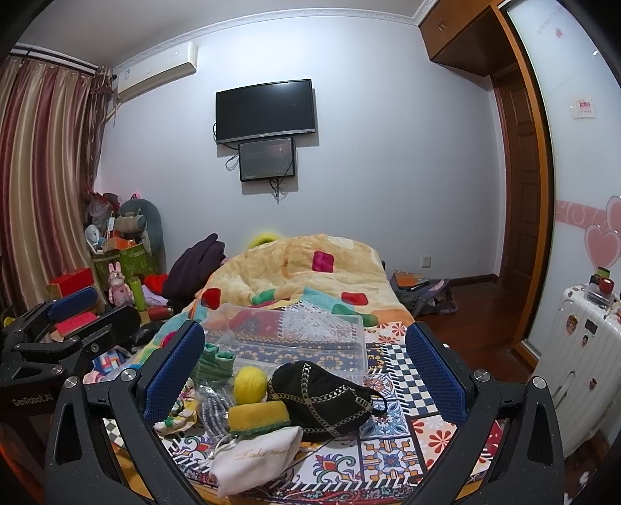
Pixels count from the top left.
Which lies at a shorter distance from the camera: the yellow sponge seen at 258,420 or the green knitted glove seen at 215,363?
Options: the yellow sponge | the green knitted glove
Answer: the yellow sponge
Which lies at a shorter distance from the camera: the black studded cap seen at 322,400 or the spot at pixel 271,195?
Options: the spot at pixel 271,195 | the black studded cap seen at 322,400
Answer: the black studded cap seen at 322,400
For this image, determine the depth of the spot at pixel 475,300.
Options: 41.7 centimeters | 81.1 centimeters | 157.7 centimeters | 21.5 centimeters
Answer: 157.7 centimeters
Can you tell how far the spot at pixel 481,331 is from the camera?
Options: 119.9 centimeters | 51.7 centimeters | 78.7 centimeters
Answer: 119.9 centimeters
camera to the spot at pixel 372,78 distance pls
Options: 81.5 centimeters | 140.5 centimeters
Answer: 140.5 centimeters
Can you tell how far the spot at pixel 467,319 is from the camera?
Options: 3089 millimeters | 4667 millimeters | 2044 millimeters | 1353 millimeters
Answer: 1353 millimeters
